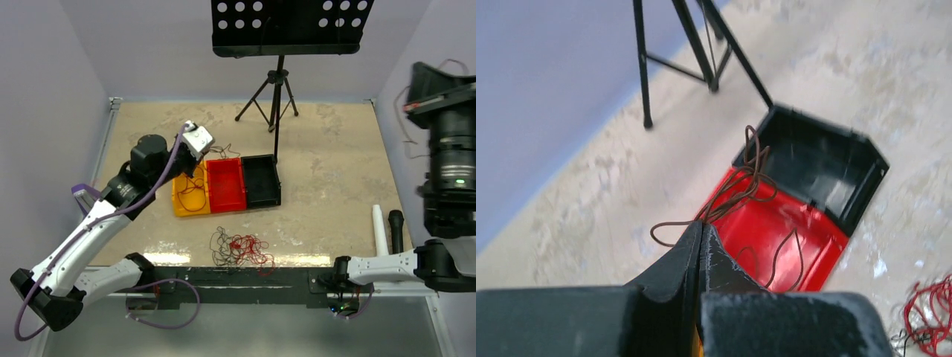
What depth would a depth sensor at the camera report for the red tray at (803, 223)?
Options: 25.8 centimetres | 39.3 centimetres

39.3 centimetres

dist point (554, 227) to the red tray at (803, 223)?
Options: 45.6 centimetres | 116.2 centimetres | 72.8 centimetres

45.6 centimetres

Camera distance of point (714, 253)?
Options: 15.3 centimetres | 9.9 centimetres | 6.5 centimetres

9.9 centimetres

Let me know the depth of point (847, 196).
Options: 42.4 centimetres | 82.0 centimetres

42.4 centimetres

